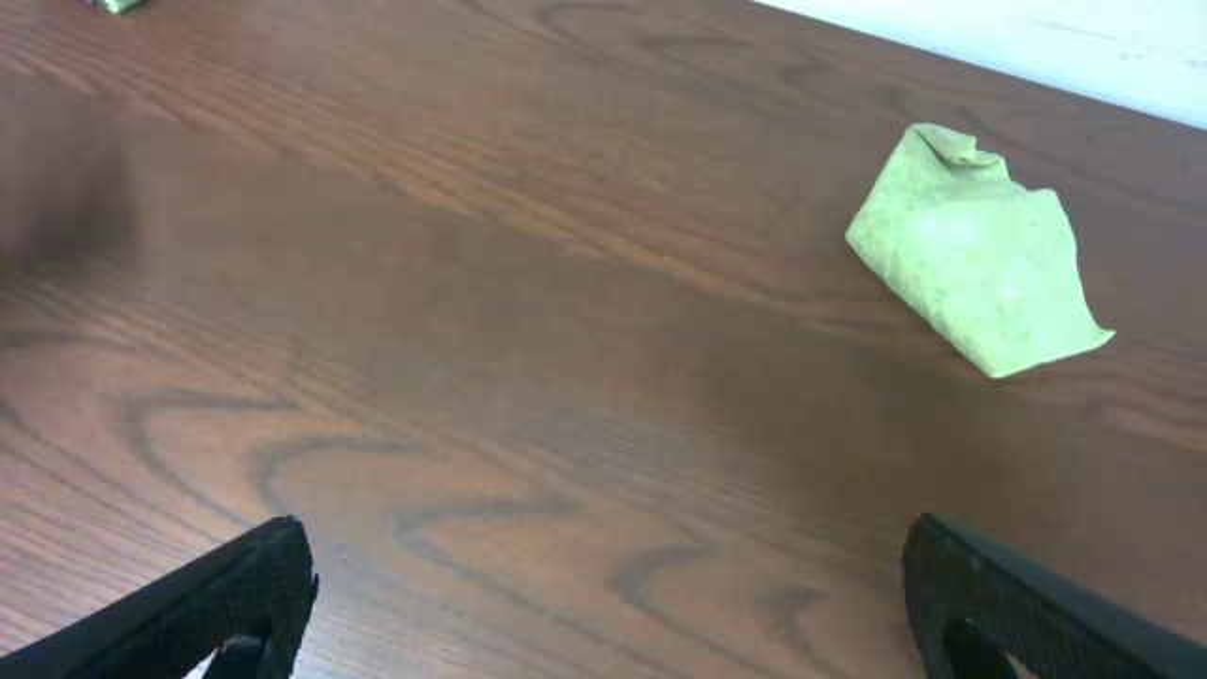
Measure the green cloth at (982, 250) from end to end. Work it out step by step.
Physical size ≈ 20.7 cm
Edge pixels: (887, 163), (1089, 347)
Size in the image = √((1089 - 887)² + (347 - 163)²) = 273 px
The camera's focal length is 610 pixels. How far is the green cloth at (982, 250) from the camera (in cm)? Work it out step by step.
Depth = focal length × physical size / size in the image = 610 × 20.7 / 273 = 46.3 cm
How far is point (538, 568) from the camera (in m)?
0.367
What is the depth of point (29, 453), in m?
0.373
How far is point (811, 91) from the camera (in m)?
0.561
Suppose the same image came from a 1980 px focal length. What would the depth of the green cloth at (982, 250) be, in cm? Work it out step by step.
Depth = focal length × physical size / size in the image = 1980 × 20.7 / 273 = 150.1 cm
